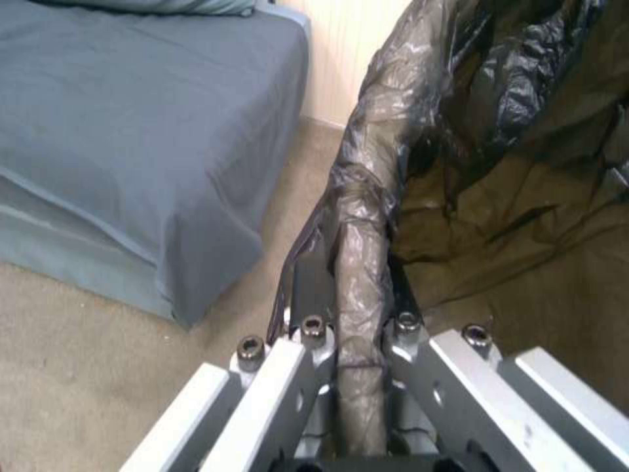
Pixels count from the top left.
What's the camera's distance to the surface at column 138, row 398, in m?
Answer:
Roughly 0.580 m.
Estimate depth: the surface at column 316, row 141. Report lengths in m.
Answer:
Somewhere near 1.158 m.
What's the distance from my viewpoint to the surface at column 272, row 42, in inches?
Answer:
I'd estimate 32.3 in.
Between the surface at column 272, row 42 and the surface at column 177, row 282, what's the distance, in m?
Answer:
Just about 0.564 m.
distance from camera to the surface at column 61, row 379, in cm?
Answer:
It's roughly 58.0 cm from the lens.
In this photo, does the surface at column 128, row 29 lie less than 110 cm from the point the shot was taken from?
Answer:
Yes
